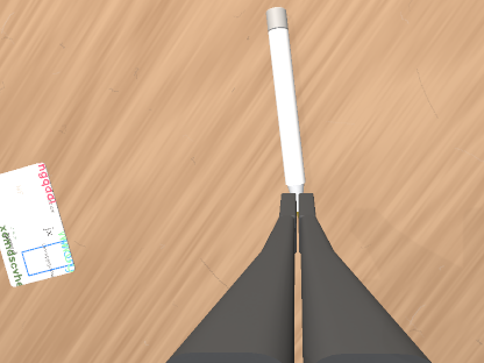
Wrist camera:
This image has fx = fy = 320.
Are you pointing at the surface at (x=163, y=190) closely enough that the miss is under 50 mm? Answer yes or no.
No

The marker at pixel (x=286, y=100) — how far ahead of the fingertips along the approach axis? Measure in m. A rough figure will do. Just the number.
0.08

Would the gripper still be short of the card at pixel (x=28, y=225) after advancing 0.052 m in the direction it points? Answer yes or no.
Yes

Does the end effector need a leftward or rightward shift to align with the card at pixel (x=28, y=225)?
left

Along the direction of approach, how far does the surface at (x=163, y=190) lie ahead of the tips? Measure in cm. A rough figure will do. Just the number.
8

